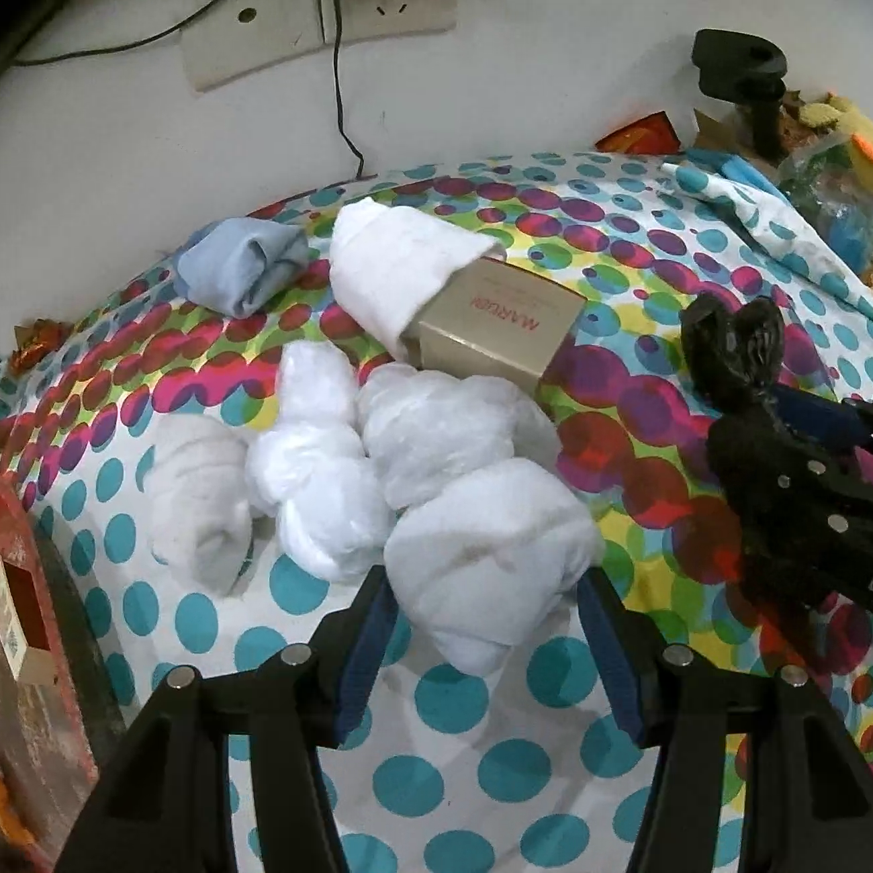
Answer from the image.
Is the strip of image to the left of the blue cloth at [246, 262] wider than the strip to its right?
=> no
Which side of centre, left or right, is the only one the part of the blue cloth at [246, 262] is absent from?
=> right
